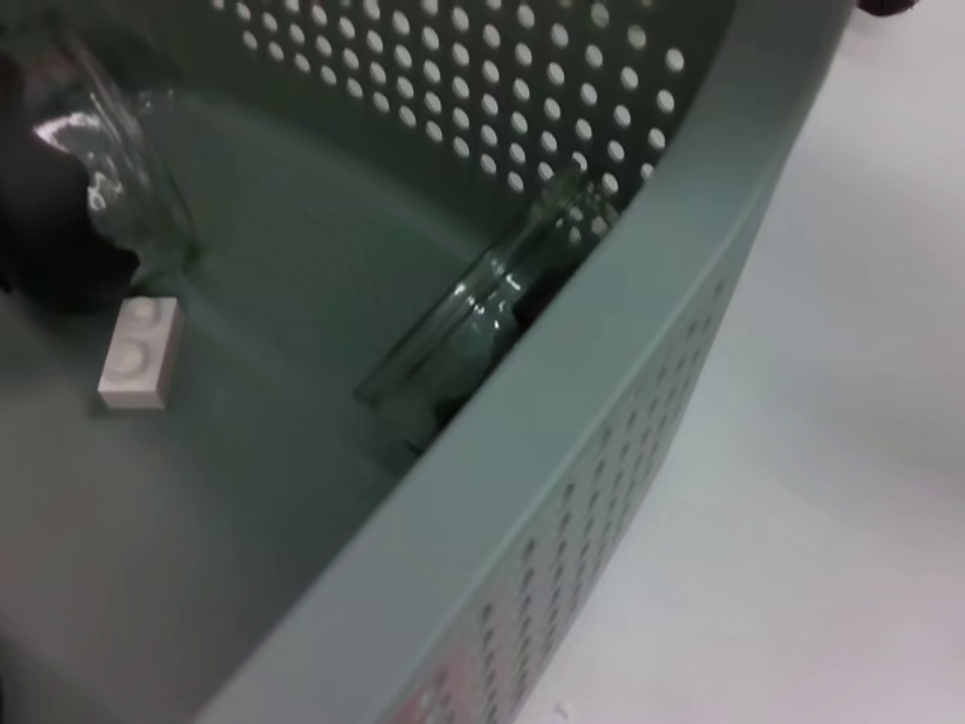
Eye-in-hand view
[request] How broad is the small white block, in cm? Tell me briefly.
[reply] The small white block: about 1.7cm.
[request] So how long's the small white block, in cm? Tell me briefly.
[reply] Probably 3.3cm.
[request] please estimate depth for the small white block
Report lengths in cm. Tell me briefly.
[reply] Maybe 25.6cm.
